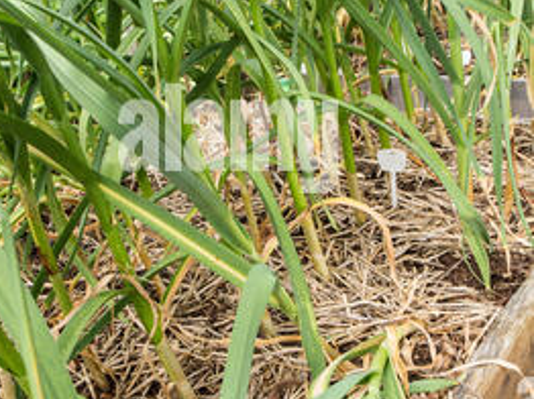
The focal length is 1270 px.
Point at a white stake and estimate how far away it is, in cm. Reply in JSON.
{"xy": [392, 167], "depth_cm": 203.9}
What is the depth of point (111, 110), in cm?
152.1
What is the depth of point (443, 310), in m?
1.899
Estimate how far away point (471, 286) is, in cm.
196.5
